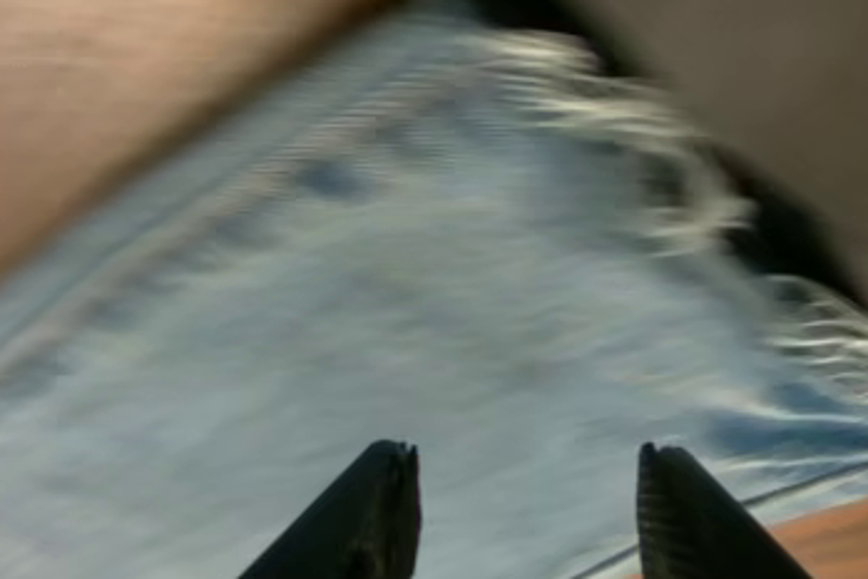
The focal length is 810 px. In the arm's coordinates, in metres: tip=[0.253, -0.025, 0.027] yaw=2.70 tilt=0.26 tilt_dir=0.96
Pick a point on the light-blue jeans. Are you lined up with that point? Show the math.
Light-blue jeans: at (399, 264)
Where the gripper would land: (538, 257)
Gap right in the picture ≈ -0.022 m
Gap up in the picture ≈ -0.004 m
Picture right, in the arm's axes = (cos(yaw), sin(yaw)) = (cos(2.70), sin(2.70)) = (-0.904, 0.427)
Picture up, in the arm's axes = (-sin(yaw), cos(yaw)) = (-0.427, -0.904)
Move = gap right × picture right + gap up × picture up = -0.022 × (-0.904, 0.427) + (-0.004) × (-0.427, -0.904) = (0.022, -0.006) m
Target = tip + move = (0.253, -0.025) + (0.022, -0.006) = (0.275, -0.031) m
Length of the move = √(0.022² + (-0.006)²) = 0.023 m
Lined up (within 0.02 m)? 0.023 ≥ 0.02, so no
